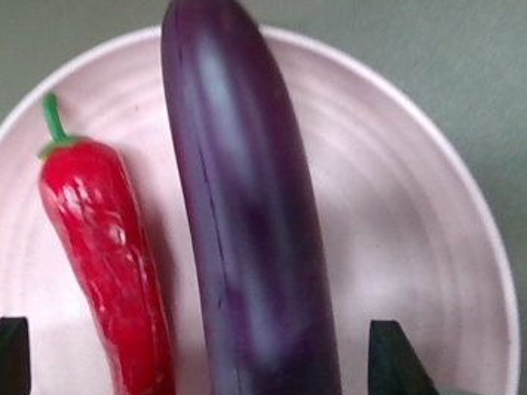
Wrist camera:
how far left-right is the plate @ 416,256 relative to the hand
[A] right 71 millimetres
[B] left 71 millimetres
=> A
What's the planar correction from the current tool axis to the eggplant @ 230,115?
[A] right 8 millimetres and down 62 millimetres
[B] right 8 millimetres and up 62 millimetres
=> B
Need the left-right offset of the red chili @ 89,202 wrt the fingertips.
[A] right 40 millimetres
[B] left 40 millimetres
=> B
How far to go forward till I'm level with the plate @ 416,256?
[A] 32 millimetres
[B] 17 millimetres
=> A
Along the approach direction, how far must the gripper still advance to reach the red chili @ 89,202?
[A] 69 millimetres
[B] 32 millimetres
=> B
